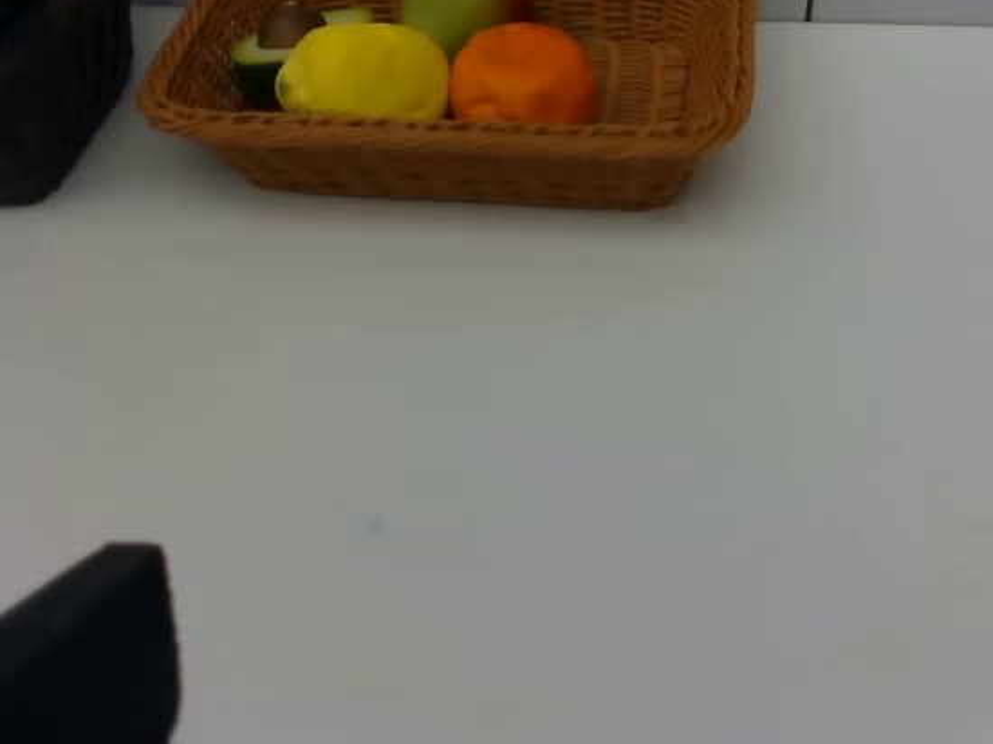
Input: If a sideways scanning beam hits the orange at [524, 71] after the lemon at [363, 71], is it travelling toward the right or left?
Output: Right
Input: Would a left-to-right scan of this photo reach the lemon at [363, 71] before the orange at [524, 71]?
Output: Yes
